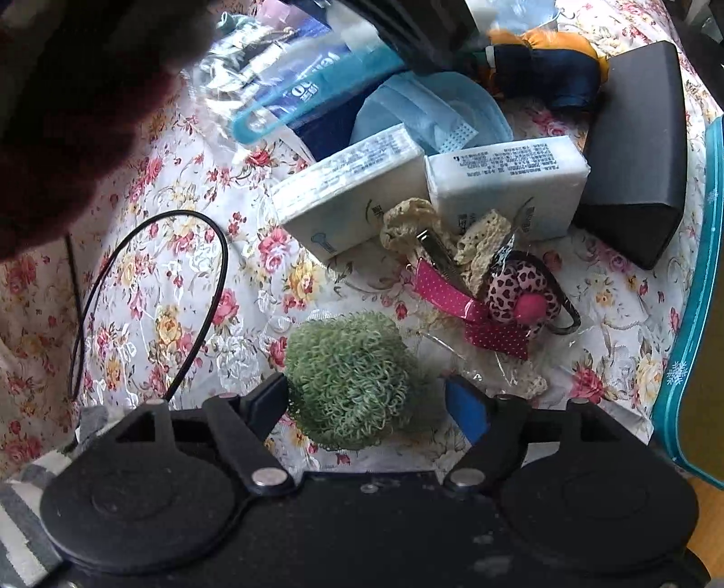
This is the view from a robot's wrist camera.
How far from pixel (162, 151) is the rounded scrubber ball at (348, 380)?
About 28 centimeters.

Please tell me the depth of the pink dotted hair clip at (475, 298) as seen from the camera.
Roughly 14 centimeters from the viewpoint.

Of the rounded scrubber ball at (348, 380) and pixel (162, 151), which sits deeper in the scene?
The more distant is pixel (162, 151).

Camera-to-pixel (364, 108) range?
Close to 15 centimeters.

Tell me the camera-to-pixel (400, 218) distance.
Depth: 14 centimeters.

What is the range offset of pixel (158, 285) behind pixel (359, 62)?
About 9 centimeters.

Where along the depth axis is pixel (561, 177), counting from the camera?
That's 12 centimeters.

